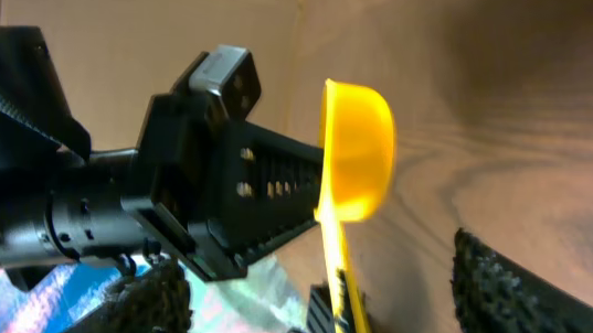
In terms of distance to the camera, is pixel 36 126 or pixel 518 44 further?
pixel 518 44

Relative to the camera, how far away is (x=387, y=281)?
362 millimetres

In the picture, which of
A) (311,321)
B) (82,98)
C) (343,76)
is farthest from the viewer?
(82,98)

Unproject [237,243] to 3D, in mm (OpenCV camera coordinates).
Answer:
(-27, 35, 167)

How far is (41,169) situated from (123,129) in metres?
0.642

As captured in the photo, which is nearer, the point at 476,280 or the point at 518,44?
the point at 476,280

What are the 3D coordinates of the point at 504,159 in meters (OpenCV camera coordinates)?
(0.139, -0.005, 0.235)

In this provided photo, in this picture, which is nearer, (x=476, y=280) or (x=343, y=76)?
(x=476, y=280)

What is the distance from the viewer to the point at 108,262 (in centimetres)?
18.3

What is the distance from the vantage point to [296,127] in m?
0.768

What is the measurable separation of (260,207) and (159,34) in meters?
0.738

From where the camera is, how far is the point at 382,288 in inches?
14.49

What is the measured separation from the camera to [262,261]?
883 mm

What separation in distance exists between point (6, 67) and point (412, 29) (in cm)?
33.4

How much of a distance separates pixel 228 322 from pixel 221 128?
0.804 metres

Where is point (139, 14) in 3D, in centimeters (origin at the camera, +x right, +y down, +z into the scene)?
(-33.6, -32.6, 76.1)

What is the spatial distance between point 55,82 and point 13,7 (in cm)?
74.1

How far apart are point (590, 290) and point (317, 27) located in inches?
24.95

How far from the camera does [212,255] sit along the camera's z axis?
17.6 centimetres

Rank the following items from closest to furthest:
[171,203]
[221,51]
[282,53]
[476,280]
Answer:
[476,280] < [171,203] < [221,51] < [282,53]

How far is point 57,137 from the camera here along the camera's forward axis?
177 millimetres

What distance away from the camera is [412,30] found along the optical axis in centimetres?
36.0

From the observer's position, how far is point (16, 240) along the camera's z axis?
175 millimetres
